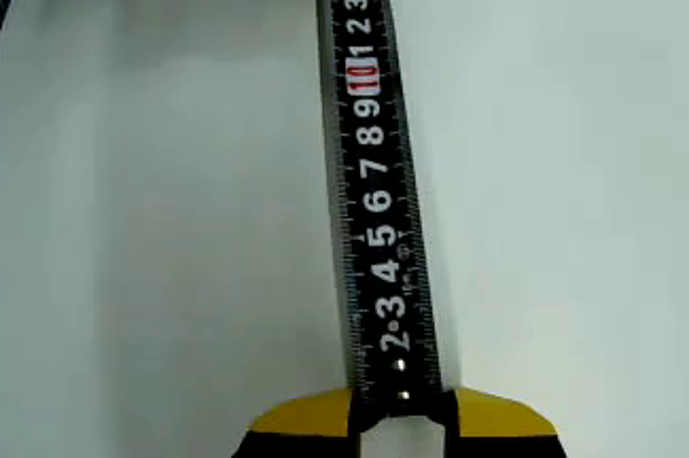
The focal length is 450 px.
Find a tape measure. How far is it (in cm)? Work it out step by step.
Position in the image: (378, 219)
Endpoints: (331, 185), (413, 175)
Size in the image = sqrt((413 - 331)**2 + (185 - 175)**2) = 83 px
Physical size ~ 2.3 cm
Distance = focal length * physical size / size in the image = 450 * 2.3 / 83 = 12.5 cm
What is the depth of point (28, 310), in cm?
12.9
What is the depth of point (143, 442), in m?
0.118
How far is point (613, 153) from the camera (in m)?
0.141
